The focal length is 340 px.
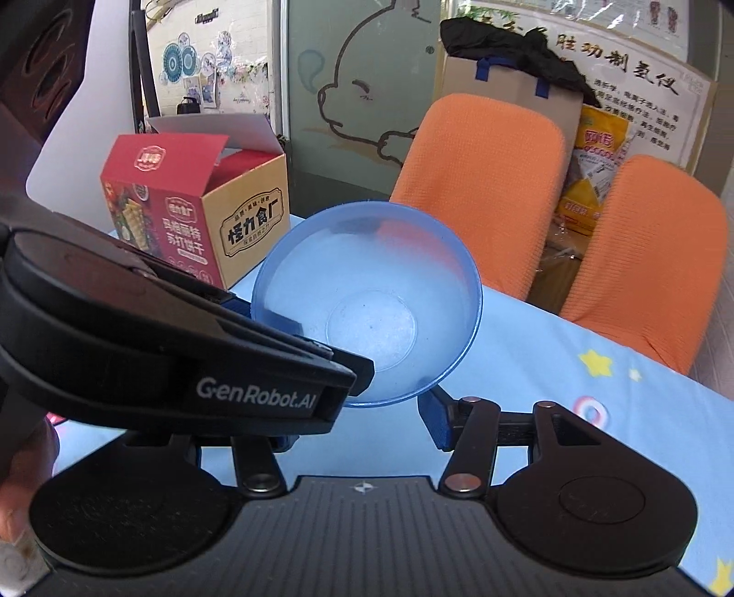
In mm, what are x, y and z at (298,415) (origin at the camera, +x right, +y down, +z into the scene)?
(-16, 28, 77)

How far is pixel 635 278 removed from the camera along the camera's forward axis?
567 mm

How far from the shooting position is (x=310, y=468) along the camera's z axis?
0.658ft

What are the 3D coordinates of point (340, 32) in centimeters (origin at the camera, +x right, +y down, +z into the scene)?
(-10.7, -110.1, 109.6)

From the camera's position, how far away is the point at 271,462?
2.54 inches

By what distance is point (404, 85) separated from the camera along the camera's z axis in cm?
112.7

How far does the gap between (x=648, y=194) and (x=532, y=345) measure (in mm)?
552

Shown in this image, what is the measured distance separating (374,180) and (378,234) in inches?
55.08

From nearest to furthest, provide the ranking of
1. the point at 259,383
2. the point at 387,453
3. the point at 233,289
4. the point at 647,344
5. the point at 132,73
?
the point at 259,383
the point at 387,453
the point at 233,289
the point at 132,73
the point at 647,344

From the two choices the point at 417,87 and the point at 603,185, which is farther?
the point at 417,87

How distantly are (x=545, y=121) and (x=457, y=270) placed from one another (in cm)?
64.1

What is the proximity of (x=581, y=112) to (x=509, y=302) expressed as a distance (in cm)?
86.4

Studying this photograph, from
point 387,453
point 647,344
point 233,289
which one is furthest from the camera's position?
point 647,344

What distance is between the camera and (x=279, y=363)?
6.6cm

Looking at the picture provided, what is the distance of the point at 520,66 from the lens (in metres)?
0.699

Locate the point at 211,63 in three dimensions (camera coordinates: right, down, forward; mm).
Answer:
(-919, -1394, 1516)

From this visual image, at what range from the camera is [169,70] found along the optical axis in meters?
1.688

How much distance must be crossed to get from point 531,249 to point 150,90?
78.9cm

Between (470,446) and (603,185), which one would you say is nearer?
(470,446)

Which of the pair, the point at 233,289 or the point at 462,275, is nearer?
the point at 462,275

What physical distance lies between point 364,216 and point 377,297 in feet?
0.118

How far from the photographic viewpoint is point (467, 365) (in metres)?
0.269

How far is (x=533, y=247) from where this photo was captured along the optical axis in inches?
24.76
